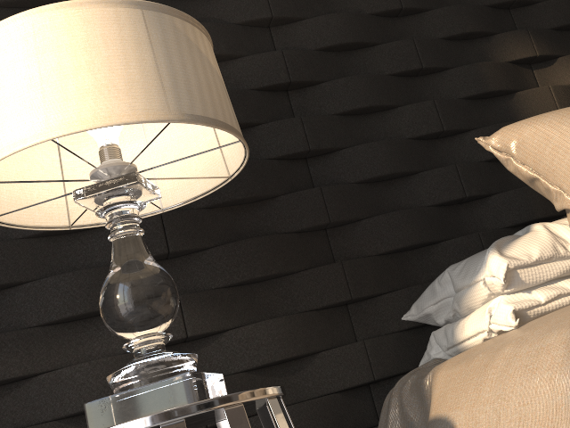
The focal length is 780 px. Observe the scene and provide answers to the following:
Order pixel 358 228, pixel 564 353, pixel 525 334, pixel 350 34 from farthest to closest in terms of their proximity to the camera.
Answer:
pixel 350 34
pixel 358 228
pixel 525 334
pixel 564 353

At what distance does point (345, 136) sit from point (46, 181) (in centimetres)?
95

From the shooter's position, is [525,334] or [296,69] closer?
[525,334]

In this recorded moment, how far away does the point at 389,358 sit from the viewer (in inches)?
74.4

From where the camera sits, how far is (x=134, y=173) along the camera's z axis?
4.32 ft

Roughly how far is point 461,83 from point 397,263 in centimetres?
59

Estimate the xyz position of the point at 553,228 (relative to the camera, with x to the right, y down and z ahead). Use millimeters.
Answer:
(575, 33, 1631)

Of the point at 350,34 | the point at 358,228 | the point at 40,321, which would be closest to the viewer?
the point at 40,321

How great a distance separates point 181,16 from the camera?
4.37 feet

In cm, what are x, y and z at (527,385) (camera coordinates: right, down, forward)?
(37, 26, 118)

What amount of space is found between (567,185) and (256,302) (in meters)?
0.78

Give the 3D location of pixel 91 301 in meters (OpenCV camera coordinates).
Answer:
(-0.42, 0.19, 1.77)

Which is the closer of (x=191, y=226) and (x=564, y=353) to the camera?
(x=564, y=353)

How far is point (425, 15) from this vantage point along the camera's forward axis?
2.29 m

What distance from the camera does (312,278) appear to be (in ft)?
6.30

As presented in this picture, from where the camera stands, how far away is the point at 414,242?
2.00m

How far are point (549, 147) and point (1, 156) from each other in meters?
1.05

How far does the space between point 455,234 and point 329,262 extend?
363 mm

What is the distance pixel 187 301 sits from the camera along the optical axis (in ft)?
5.98

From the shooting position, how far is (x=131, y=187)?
52.4 inches

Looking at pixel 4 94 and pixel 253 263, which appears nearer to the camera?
pixel 4 94

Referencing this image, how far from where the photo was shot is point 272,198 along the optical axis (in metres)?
1.98

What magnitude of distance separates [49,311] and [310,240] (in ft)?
2.03
